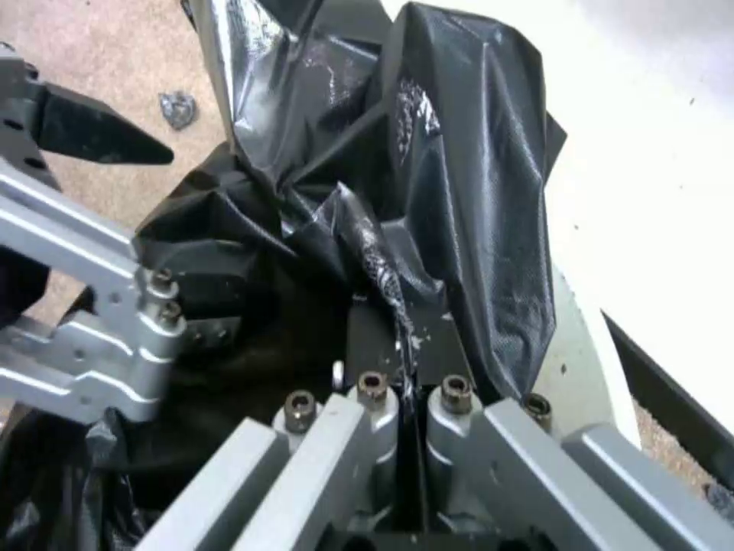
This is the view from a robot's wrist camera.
Is the trash bag near (459, 176) farther from the camera than the surface at (93, 27)?
no
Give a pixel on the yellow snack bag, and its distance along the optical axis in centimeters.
The camera can't see the yellow snack bag from here.
Not the pixel distance, the real one: how far is the surface at (608, 61) from the surface at (202, 125)? (in centimeters) Use a full sentence.
The distance separating the surface at (608, 61) and the surface at (202, 125) is roughly 53.7 centimetres.
